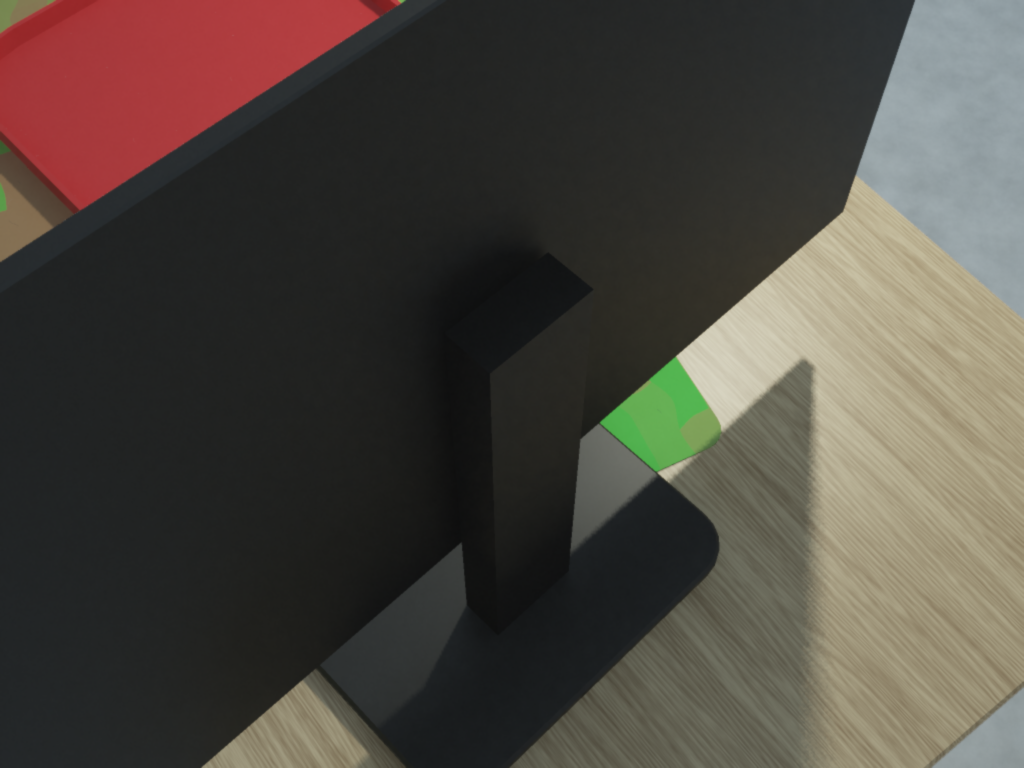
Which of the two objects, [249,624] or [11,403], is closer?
[11,403]

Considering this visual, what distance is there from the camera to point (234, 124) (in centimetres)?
33.6

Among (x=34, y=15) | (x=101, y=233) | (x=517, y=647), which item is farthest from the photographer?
(x=34, y=15)

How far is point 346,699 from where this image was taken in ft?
2.266

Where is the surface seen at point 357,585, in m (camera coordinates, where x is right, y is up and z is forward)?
(-0.070, -0.092, 0.588)

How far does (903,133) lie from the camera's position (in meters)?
1.931

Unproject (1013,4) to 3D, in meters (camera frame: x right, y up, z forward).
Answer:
(0.804, 0.608, 2.075)

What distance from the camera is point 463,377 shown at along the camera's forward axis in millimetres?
500

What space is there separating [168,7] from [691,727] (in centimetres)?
65.1

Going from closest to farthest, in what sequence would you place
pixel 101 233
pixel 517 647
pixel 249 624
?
pixel 101 233
pixel 249 624
pixel 517 647

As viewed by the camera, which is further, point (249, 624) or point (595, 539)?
point (595, 539)

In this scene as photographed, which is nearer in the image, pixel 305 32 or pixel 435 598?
pixel 435 598

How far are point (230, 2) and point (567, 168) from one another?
0.590 m

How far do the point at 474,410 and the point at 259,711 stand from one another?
0.194 m

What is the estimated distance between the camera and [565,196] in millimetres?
490

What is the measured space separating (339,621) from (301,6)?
54.9cm

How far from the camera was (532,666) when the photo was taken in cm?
69.8

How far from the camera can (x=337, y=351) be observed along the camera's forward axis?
441 mm

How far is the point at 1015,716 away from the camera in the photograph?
1.470 metres

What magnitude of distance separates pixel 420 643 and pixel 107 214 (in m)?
0.429

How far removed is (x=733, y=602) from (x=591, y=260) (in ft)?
0.885

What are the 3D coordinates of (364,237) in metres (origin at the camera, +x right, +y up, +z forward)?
(-0.046, 0.046, 0.408)

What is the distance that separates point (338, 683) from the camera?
69.3 centimetres
